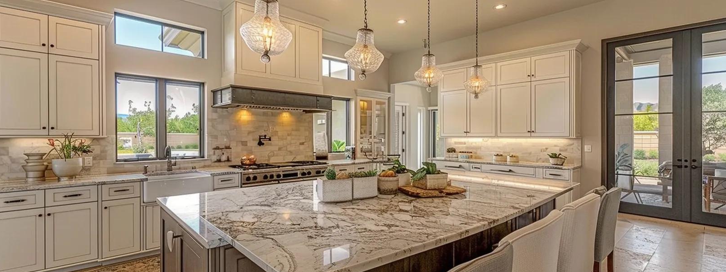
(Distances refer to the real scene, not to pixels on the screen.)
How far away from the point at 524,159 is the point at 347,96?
3339 mm

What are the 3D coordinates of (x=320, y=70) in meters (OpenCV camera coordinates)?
(-0.69, -1.05, 5.40)

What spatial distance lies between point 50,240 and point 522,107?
600cm

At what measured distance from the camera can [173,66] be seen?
14.1 feet

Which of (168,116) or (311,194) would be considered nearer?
(311,194)

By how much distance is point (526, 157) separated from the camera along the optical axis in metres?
5.64

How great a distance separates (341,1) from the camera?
465 cm

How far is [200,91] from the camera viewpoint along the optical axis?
4.61 meters

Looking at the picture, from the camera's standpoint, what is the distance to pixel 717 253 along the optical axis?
3437 millimetres

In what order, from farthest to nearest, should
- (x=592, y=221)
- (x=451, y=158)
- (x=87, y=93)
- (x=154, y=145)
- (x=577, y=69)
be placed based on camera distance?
(x=451, y=158), (x=577, y=69), (x=154, y=145), (x=87, y=93), (x=592, y=221)

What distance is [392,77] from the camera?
7487mm

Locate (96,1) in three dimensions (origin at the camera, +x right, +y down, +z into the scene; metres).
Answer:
(-3.00, -1.51, 3.77)

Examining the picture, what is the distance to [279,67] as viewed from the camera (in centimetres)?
484

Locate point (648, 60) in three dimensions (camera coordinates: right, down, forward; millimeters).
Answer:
(3931, -1044, 4693)

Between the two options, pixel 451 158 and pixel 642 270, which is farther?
pixel 451 158

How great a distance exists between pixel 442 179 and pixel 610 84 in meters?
4.09

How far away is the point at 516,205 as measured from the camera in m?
2.04

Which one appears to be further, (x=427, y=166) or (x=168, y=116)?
(x=168, y=116)

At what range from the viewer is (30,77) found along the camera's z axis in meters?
3.14

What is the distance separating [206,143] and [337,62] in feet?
9.73

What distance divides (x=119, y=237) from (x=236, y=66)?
7.65 ft

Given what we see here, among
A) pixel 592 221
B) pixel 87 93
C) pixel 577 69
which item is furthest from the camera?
pixel 577 69

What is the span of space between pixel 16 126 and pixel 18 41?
2.57 feet
